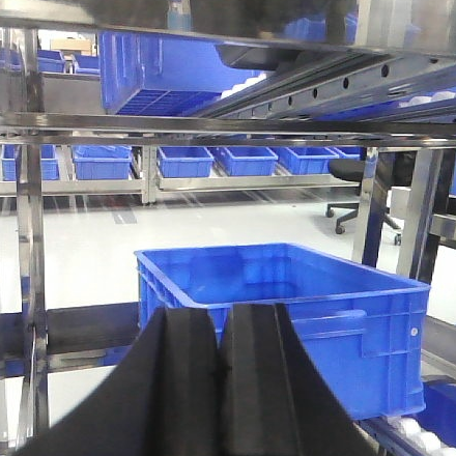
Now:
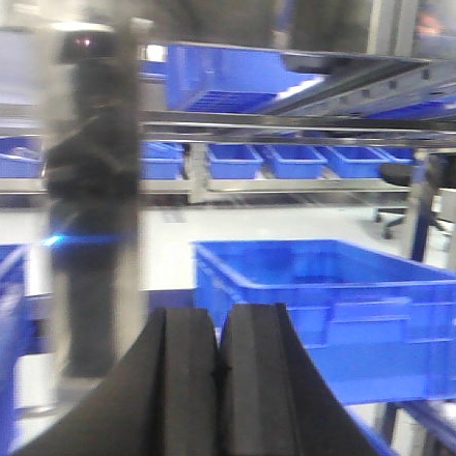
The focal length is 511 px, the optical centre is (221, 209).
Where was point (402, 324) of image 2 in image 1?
[358, 339]
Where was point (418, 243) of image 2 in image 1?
[370, 241]
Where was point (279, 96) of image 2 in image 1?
[220, 96]
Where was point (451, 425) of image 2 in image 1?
[410, 443]
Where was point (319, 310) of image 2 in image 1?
hidden
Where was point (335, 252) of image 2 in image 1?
[287, 256]
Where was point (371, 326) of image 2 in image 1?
[325, 343]
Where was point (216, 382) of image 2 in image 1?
on the gripper
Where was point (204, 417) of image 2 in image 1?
on the gripper
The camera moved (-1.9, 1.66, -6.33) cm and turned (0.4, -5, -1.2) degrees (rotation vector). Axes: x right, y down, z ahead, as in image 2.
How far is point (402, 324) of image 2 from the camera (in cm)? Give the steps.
Match in image 1: (358, 339)
Lens distortion: small
With the camera's turn undone = (358, 339) rotated by (-0.4, 5, 1.2) degrees = (404, 350)
Disparity in y = 350 - 324 = 26 px
Pixels from centre = 350 - 209 = 141 px
Depth = (focal length × move down - pixels from centre × move ahead) / disparity = (511 × 1.66 - 141 × (-6.33)) / 26 = (848.26 - (-892.53)) / 26 = 1740.79 / 26 = 67.0 cm
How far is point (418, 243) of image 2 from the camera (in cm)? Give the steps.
Match in image 1: (370, 241)
Lens distortion: small
With the camera's turn undone = (370, 241) rotated by (-0.4, 5, 1.2) degrees = (419, 249)
Disparity in y = 249 - 243 = 6 px, too small to triangulate
Depth ≈ 107.0 cm
